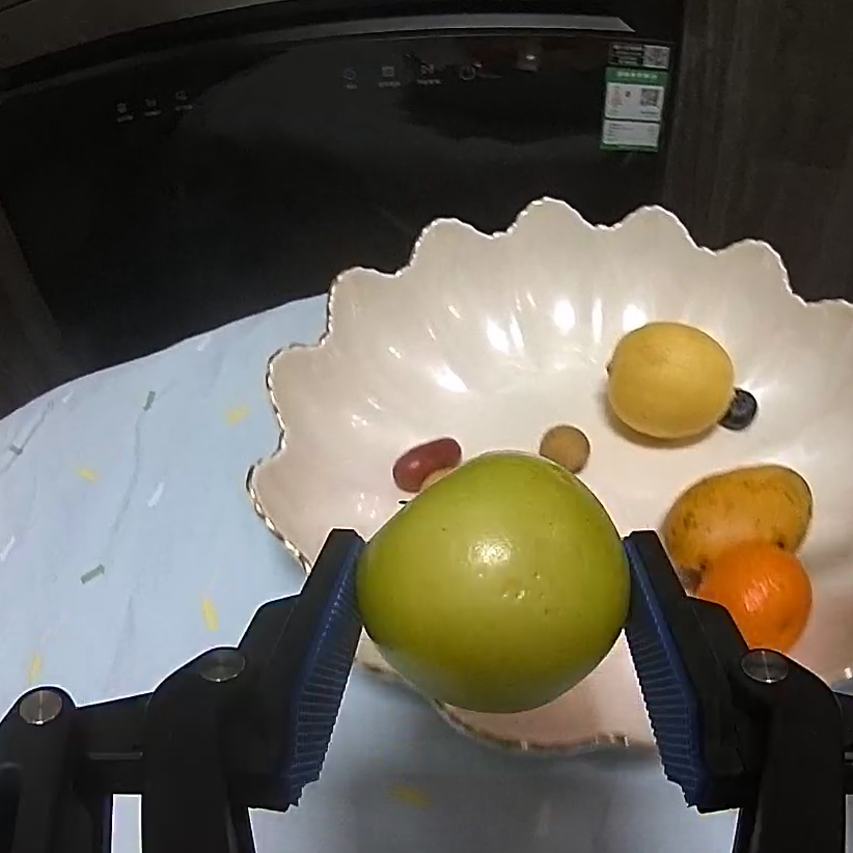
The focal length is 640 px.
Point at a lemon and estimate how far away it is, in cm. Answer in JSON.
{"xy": [670, 381], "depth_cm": 27.8}
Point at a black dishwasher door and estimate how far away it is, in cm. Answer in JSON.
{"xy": [333, 156], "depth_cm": 45.6}
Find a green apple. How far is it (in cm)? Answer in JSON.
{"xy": [493, 583], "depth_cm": 9.1}
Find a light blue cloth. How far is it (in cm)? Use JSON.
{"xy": [83, 539], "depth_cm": 27.0}
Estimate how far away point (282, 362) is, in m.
0.263
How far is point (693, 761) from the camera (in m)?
0.068
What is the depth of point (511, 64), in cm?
40.7
